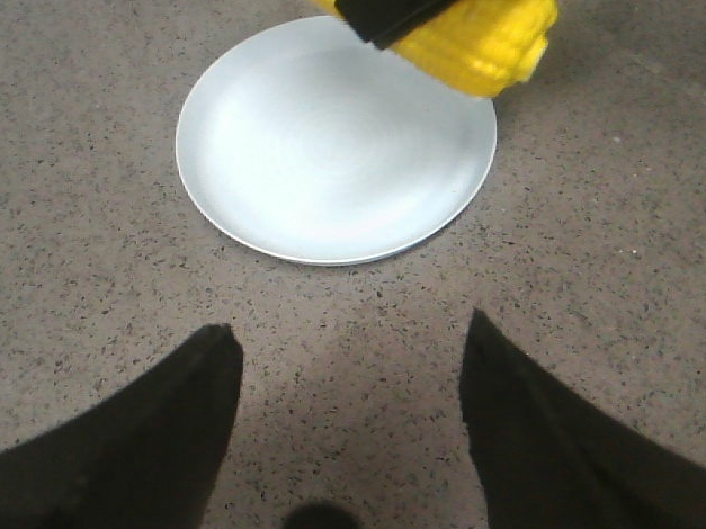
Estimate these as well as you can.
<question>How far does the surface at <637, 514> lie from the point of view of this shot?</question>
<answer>65 mm</answer>
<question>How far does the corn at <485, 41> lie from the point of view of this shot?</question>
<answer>210 mm</answer>
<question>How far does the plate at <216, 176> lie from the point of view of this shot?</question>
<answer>317 mm</answer>
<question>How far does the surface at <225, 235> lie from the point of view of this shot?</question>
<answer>307 mm</answer>
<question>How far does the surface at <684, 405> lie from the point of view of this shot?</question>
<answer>254 mm</answer>
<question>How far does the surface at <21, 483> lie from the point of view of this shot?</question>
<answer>66 mm</answer>
